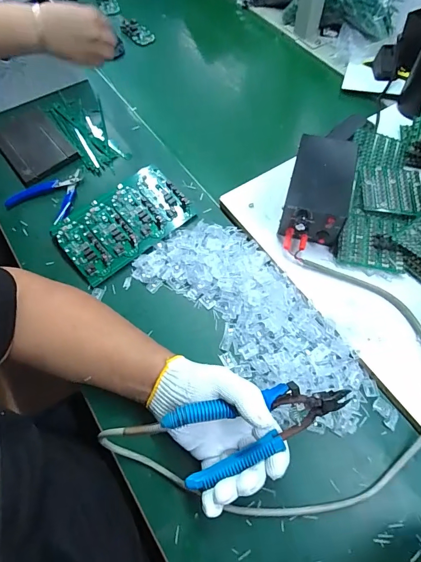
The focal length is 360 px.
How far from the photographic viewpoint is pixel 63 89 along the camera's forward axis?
66.6 cm

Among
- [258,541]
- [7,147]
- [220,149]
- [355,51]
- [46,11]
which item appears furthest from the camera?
[220,149]

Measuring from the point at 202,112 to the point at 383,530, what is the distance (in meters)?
0.884

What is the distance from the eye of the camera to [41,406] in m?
0.524

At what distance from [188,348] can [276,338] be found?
0.367 ft

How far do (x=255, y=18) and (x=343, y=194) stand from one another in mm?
653

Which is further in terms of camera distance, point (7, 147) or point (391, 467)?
point (7, 147)

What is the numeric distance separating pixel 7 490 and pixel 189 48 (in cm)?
88.9

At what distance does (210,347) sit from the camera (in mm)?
456

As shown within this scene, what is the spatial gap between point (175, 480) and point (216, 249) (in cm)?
28.9

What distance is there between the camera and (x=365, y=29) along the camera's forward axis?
74.0cm

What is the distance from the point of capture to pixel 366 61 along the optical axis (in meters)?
0.740

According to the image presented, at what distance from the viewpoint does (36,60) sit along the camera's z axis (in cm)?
59.7

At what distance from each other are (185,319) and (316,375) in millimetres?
177

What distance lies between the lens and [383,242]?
0.492 meters

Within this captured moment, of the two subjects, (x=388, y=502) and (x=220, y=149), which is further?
(x=220, y=149)

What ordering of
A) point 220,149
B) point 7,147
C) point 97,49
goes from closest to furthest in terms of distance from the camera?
point 97,49
point 7,147
point 220,149

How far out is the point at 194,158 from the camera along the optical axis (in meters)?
0.927

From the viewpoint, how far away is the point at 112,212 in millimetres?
528

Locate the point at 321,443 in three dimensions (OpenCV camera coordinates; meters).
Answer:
(0.124, 0.182, 0.406)

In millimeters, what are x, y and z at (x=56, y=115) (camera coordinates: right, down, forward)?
(-271, -290, 636)

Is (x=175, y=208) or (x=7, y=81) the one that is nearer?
(x=175, y=208)

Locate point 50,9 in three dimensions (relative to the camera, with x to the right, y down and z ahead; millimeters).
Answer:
(-200, -338, 452)
